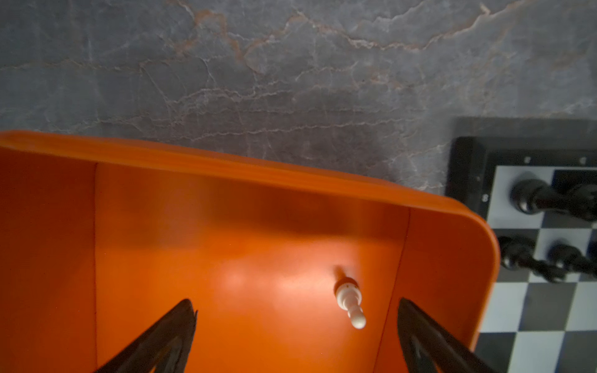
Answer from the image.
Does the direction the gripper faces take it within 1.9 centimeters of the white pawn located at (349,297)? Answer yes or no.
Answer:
no
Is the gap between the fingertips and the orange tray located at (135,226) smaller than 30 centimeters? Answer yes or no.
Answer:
yes
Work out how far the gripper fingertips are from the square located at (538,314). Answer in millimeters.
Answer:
154 millimeters
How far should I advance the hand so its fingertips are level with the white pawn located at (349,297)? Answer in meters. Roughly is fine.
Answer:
0.02 meters
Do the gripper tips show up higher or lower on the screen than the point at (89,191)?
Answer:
lower
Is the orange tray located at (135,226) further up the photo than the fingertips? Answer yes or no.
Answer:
yes
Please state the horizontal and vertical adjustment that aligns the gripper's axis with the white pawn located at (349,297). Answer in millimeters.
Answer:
32 millimeters right, then 21 millimeters down
